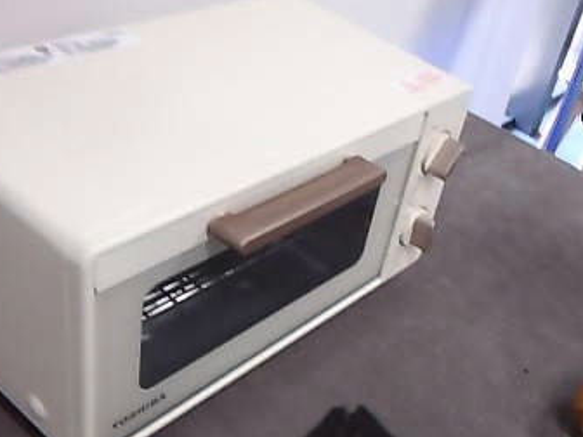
The spot at x=226, y=169 has a depth from the camera of 46.5 cm.
Of the spot at x=517, y=257 and the spot at x=453, y=153, nearest the camera position is the spot at x=453, y=153.
The distance of the spot at x=517, y=257 from the spot at x=51, y=318 is about 50.6 cm.
The distance between the camera and the spot at x=51, y=318 comes out to 43.5 cm.
The spot at x=92, y=295 appears at a camera distance of 40.9 cm.
